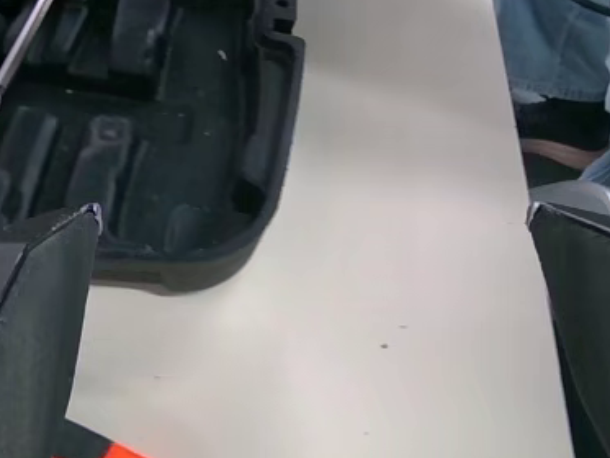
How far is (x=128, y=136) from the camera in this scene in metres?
0.209

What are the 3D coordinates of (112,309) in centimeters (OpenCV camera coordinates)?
(-5.9, 2.5, 19.5)

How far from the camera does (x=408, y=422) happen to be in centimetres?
19.9

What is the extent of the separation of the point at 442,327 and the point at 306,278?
0.047m

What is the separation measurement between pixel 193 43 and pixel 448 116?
4.31 inches

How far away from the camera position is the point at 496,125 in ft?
0.903

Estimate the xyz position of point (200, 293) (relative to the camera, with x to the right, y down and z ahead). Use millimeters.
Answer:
(-33, 20, 205)

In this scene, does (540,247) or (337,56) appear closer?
(540,247)

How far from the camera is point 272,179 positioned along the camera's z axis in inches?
8.13

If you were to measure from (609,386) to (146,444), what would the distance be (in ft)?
0.427

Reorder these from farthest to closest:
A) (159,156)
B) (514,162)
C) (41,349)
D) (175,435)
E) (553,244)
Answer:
(514,162)
(159,156)
(175,435)
(553,244)
(41,349)

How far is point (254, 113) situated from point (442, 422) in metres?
0.119

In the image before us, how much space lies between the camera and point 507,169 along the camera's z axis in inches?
10.37

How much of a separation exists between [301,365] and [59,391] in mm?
122

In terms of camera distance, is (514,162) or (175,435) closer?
(175,435)

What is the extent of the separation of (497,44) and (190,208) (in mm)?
180

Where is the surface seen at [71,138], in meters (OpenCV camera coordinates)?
(-0.080, -0.031, 0.214)

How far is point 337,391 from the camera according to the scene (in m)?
0.199

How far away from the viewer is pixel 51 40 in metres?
0.227

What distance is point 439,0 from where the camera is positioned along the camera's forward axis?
313mm

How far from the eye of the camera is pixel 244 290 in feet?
0.685

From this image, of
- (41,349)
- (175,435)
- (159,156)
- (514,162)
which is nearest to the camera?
(41,349)

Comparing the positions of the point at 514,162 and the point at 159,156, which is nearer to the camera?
the point at 159,156
